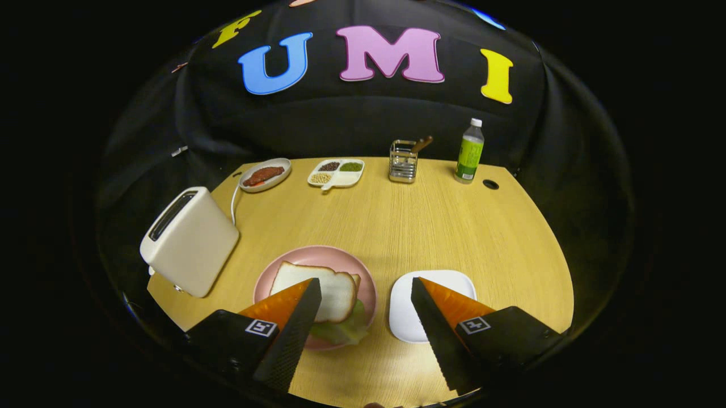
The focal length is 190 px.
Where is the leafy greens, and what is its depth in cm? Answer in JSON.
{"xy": [346, 328], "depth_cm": 20.9}
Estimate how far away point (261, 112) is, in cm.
55.3
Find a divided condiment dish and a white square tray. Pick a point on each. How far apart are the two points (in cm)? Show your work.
Divided condiment dish: pixel (336, 171), depth ≈ 54.0 cm
White square tray: pixel (448, 280), depth ≈ 26.9 cm
Gap across the image ≈ 35.2 cm
Depth gap = 54.0 - 26.9 = 27.1 cm
Total distance = sqrt(gap across the image^2 + depth gap^2) = sqrt(35.2^2 + 27.1^2) = 44.4 cm
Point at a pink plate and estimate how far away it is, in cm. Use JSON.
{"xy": [371, 289], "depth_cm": 25.5}
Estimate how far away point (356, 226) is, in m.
0.392
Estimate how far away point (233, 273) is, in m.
0.294
